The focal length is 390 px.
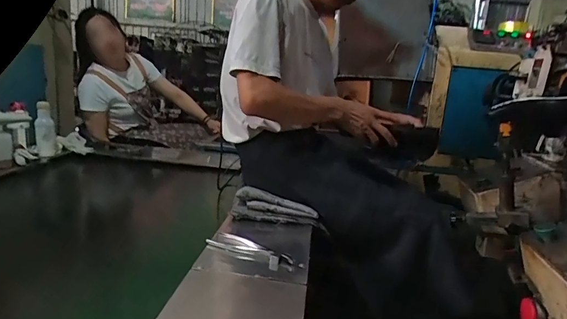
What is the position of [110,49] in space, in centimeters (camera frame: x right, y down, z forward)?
(-84.5, -53.9, 190.9)

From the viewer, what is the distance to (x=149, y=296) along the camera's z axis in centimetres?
182.2

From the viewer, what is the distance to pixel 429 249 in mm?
1034

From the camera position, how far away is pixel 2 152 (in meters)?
1.344

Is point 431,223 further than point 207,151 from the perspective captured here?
No

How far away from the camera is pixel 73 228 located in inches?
62.28

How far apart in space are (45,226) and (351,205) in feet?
3.886

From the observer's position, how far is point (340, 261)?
1.060 metres

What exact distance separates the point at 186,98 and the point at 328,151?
1.131m

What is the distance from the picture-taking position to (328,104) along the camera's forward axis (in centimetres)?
97.5

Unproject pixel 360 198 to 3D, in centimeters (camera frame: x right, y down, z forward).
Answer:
(19.7, 10.2, 100.3)

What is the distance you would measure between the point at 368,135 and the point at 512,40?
145.1cm

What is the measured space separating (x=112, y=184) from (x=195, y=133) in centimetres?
49.7

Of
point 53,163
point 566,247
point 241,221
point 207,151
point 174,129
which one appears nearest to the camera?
point 566,247

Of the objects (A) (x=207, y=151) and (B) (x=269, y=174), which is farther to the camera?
(A) (x=207, y=151)

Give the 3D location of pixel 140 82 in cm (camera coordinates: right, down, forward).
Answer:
(-76.6, -41.5, 210.2)

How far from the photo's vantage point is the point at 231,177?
1.548 m

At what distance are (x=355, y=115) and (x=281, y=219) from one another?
1.091ft

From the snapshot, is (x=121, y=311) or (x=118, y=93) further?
(x=118, y=93)

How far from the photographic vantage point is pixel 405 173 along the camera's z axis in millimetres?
1746

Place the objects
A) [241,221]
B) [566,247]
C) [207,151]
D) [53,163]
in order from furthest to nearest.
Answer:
1. [207,151]
2. [53,163]
3. [241,221]
4. [566,247]

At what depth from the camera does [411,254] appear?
1.036m

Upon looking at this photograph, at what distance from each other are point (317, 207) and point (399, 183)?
25.2 centimetres
